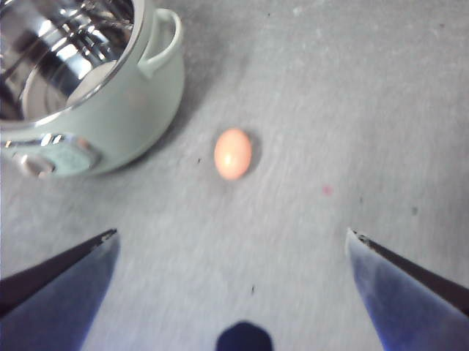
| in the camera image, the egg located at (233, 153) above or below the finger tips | above |
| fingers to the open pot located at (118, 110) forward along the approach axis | 218 millimetres |
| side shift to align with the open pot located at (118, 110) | left by 121 millimetres |
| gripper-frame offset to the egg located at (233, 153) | left by 7 millimetres, down by 38 millimetres, forward by 231 millimetres |
